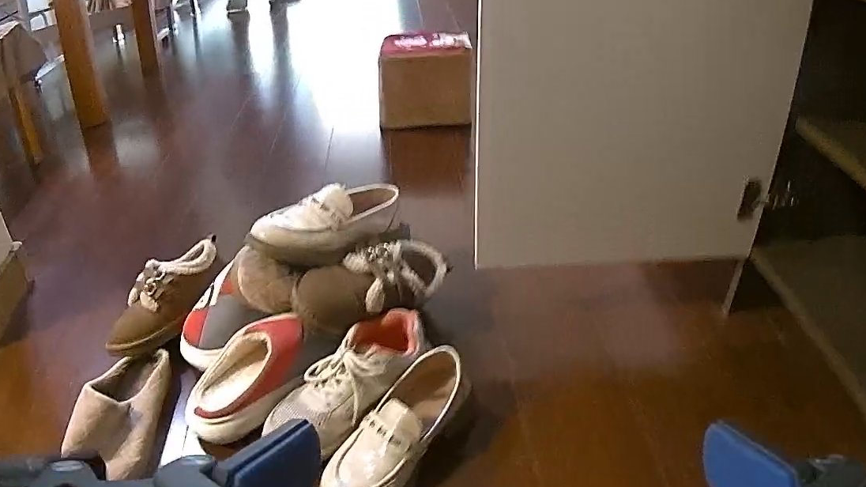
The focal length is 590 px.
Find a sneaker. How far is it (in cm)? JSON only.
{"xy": [340, 386], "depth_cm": 65.1}
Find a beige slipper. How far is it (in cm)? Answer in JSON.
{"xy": [117, 411], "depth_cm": 60.7}
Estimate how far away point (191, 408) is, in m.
0.64
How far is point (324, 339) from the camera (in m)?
0.70
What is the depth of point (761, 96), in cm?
66.1
